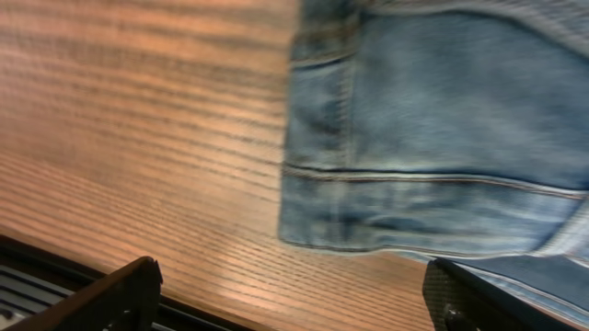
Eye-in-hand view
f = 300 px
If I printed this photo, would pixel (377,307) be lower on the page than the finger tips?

yes

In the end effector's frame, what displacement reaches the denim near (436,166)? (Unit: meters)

right: 0.063 meters, up: 0.016 meters and forward: 0.047 meters

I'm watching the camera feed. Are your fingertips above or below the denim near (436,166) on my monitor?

below

